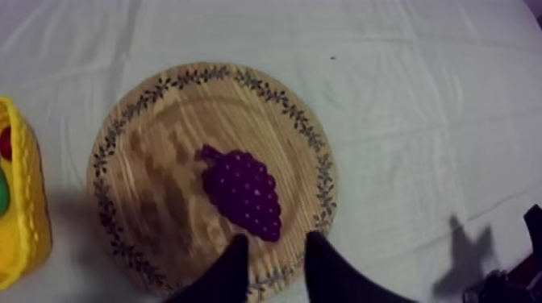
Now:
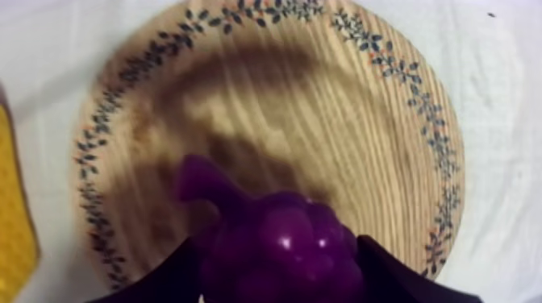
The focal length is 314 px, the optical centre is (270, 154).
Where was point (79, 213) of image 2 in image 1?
[93, 199]
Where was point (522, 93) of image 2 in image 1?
[364, 96]
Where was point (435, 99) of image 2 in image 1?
[298, 107]
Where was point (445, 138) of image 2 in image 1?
[310, 127]
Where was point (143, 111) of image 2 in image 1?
[137, 133]
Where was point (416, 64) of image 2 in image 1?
[283, 92]
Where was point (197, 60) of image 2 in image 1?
[166, 104]
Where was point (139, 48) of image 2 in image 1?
[134, 99]
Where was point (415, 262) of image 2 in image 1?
[313, 206]
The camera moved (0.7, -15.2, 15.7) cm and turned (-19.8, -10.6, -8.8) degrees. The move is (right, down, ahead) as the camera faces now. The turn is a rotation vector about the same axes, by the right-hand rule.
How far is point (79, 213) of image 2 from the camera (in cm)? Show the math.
Match in image 1: (93, 199)
Lens distortion: too large to triangulate
Depth by eye ≈ 23.3 cm
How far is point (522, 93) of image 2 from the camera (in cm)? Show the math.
Match in image 1: (364, 96)
Lens distortion: too large to triangulate
Depth by eye ≈ 22.8 cm
